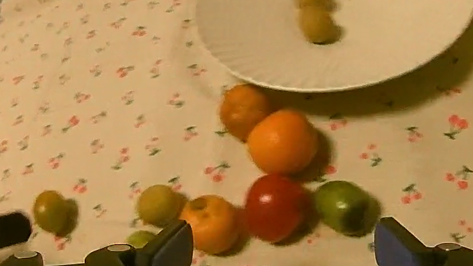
I need the width of the red tomato at pixel column 279, row 205. In mm, please. Leave out the unit. 34
To grasp the orange at pixel column 282, row 143, what opening width is needed? In mm, please. Leave out the unit. 39
